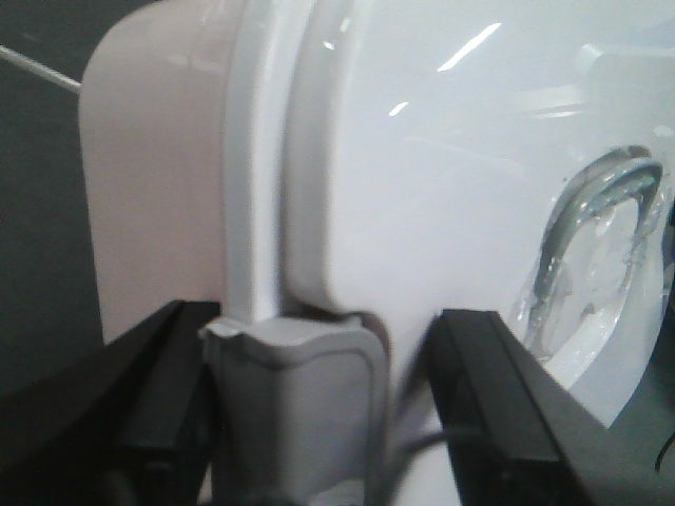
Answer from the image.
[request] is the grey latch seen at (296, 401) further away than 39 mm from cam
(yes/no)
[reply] yes
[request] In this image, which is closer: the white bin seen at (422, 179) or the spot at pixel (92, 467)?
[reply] Checking the white bin seen at (422, 179) against the spot at pixel (92, 467), the one with less depth is the spot at pixel (92, 467).
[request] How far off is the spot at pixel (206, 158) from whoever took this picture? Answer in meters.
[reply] In camera coordinates, the spot at pixel (206, 158) has a depth of 0.090 m.
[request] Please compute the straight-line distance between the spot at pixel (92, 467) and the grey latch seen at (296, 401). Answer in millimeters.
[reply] The segment joining the spot at pixel (92, 467) and the grey latch seen at (296, 401) has a length of 31 mm.
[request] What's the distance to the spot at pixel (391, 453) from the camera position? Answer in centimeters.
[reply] Looking through the camera, the spot at pixel (391, 453) is about 11.7 cm away.
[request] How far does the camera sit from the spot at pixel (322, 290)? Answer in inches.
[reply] The range from the camera to the spot at pixel (322, 290) is 3.5 in.
